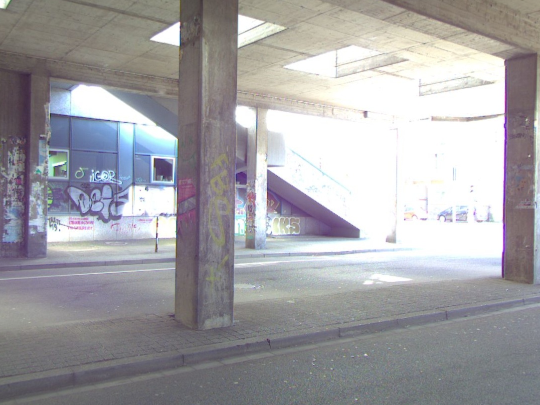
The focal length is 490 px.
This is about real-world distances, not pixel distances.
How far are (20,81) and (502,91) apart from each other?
35.1 feet

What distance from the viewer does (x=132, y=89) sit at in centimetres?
1360

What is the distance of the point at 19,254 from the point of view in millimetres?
11338

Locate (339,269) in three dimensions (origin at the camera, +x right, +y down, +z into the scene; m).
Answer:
(1.47, 1.40, 11.03)

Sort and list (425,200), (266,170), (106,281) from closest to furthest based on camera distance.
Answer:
(106,281) → (266,170) → (425,200)

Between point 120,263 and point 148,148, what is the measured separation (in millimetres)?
7073

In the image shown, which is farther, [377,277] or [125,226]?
[125,226]

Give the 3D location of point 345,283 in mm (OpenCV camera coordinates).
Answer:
(1324, 1403, 9200)

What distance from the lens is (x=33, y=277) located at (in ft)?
28.7

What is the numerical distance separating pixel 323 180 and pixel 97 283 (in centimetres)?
1345

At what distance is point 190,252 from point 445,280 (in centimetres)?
554

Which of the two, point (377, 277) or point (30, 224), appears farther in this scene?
point (30, 224)

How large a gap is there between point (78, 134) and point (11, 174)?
4758 millimetres

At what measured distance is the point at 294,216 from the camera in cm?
2204

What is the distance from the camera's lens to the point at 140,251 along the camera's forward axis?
13.4m

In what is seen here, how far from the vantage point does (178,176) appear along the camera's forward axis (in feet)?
17.8

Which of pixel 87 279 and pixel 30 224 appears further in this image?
pixel 30 224

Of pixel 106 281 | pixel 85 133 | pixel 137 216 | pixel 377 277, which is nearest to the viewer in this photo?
pixel 106 281

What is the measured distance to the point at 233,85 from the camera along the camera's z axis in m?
5.42

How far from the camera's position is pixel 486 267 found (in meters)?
12.1

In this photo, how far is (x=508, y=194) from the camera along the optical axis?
32.8 ft

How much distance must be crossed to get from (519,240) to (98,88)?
12.9 m

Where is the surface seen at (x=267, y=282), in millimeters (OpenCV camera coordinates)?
(-70, 1387, 8987)
